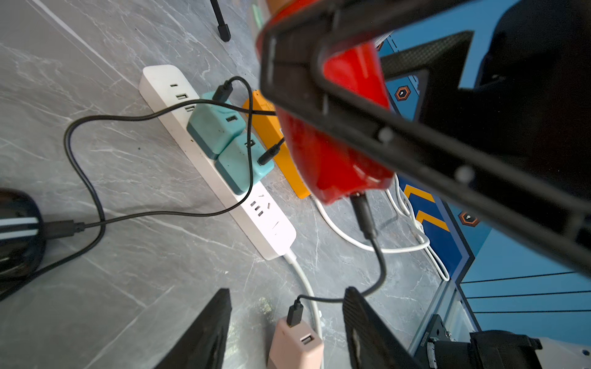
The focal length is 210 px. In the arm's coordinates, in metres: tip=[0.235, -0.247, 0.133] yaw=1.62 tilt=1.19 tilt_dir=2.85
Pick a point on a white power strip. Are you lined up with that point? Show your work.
White power strip: pixel (165, 87)
Going straight down, the gripper lands at: (194, 312)
Gap right in the picture ≈ -0.085 m
Gap up in the picture ≈ 0.174 m
Picture right, in the arm's axes = (cos(yaw), sin(yaw)) = (cos(1.62), sin(1.62)) = (-0.049, 0.999)
Picture up, in the arm's axes = (-sin(yaw), cos(yaw)) = (-0.999, -0.049)
Move = gap right · picture right + gap up · picture up = -0.085 · (-0.049, 0.999) + 0.174 · (-0.999, -0.049) = (-0.170, -0.093) m
New position = tip + move = (0.235, -0.247) + (-0.170, -0.093) = (0.065, -0.340) m
Distance to move = √((-0.170)² + (-0.093)²) = 0.194 m
Lined up (within 0.02 m)? 0.194 ≥ 0.02, so no
